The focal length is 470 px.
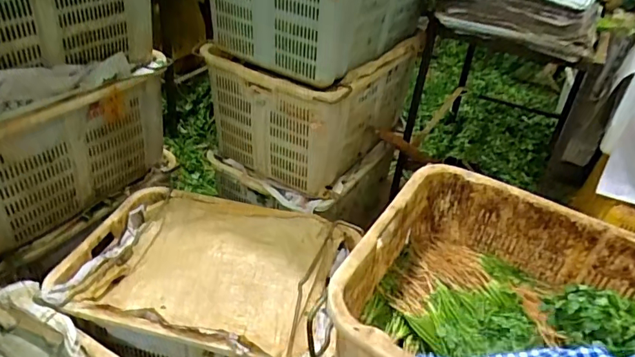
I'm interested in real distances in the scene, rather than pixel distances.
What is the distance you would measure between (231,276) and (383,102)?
2.526 feet

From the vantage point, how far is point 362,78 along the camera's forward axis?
1285mm

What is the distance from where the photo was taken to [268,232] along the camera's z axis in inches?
50.67

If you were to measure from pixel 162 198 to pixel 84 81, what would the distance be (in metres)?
0.392

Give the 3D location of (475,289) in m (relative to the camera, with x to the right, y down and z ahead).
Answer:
(0.292, 0.205, 0.876)

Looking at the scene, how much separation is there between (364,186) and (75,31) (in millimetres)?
1007

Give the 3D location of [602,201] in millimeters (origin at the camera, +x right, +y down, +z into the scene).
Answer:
(876, 70, 1456)

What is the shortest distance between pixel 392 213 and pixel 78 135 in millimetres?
823

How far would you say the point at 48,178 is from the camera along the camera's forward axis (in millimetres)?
1149

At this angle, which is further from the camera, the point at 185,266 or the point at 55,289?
the point at 185,266

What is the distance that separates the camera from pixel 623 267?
869mm

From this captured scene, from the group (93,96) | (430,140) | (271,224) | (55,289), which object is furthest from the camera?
(430,140)

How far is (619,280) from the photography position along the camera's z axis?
0.887 meters

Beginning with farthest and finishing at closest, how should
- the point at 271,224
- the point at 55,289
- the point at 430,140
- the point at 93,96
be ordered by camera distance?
1. the point at 430,140
2. the point at 271,224
3. the point at 93,96
4. the point at 55,289

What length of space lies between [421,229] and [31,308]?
84.6cm

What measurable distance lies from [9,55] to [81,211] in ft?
1.485

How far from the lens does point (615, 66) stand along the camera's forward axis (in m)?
1.994

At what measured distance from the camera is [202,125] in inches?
87.50

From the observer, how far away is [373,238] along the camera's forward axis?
77.3cm

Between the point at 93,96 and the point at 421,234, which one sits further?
the point at 93,96

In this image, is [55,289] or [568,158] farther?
[568,158]

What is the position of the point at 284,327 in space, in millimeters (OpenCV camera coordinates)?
(-70, 323, 1023)

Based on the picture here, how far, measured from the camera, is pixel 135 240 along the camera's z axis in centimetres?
126.8
